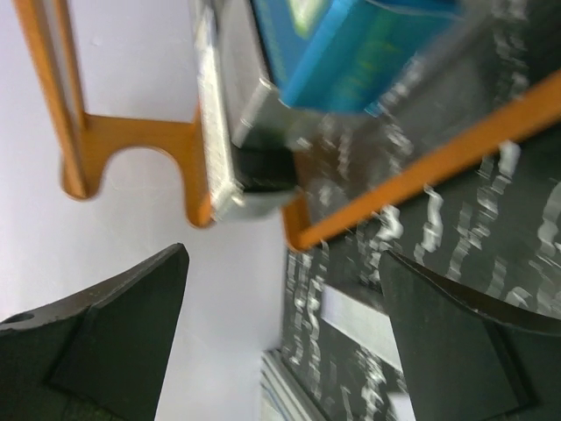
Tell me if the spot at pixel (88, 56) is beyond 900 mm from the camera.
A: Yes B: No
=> B
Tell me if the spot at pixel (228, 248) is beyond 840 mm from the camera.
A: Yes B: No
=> B
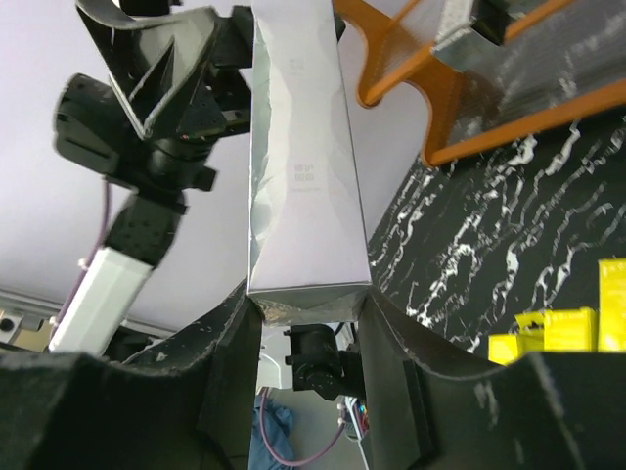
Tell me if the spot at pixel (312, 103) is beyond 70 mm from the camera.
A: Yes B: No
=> A
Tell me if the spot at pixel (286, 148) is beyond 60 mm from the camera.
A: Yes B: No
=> A
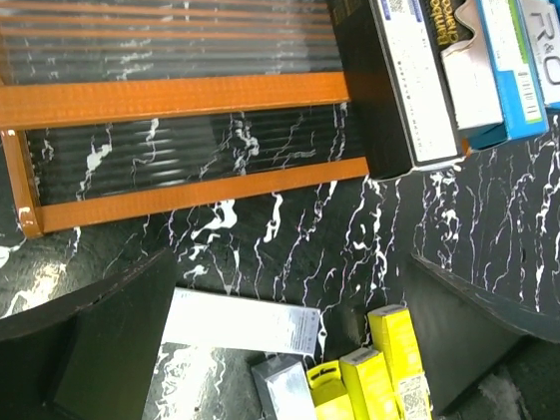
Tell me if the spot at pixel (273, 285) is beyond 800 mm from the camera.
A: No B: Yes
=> A
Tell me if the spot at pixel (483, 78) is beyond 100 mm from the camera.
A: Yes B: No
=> A
